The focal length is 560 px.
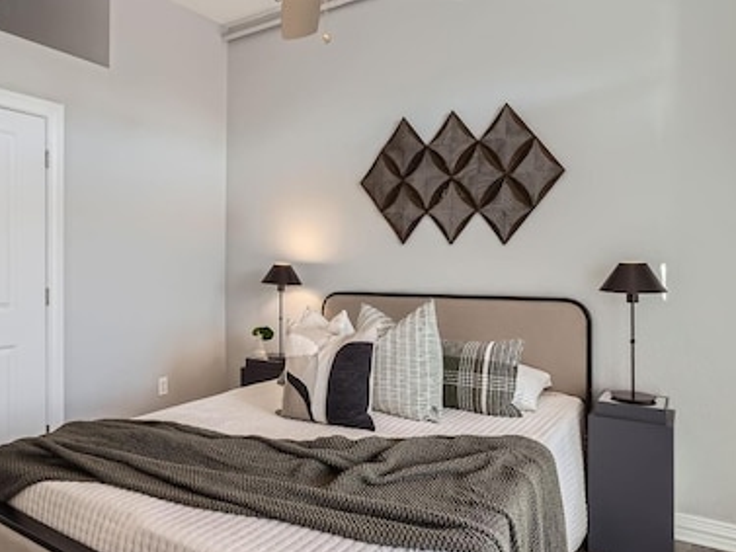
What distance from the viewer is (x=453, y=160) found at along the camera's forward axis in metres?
3.19

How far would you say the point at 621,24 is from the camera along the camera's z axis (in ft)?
9.08

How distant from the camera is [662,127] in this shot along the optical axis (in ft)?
8.85

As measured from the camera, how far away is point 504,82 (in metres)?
3.06

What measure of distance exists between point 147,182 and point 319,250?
1.21 meters

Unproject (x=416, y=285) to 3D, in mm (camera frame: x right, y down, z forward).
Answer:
(275, 54, 3354)

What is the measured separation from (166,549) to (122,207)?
2.53m

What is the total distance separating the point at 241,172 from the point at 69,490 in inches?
111

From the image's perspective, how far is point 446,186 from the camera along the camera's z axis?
3.23 meters

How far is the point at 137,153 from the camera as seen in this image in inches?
136

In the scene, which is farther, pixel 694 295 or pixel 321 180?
pixel 321 180

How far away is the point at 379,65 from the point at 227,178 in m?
1.43

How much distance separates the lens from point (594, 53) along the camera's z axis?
2838 mm

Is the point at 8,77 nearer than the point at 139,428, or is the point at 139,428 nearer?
the point at 139,428

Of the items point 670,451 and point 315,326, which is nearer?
point 670,451

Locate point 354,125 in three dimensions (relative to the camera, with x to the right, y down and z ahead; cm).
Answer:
(-10, -96, 354)

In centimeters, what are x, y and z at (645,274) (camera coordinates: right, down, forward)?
(116, -1, 248)

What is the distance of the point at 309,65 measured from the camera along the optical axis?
12.1 ft

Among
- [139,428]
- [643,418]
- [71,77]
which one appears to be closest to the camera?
[139,428]

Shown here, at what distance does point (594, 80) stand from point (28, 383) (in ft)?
10.9

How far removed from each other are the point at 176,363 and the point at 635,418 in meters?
2.76

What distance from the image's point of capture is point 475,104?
315 centimetres

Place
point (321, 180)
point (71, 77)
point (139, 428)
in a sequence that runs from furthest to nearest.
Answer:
point (321, 180) → point (71, 77) → point (139, 428)
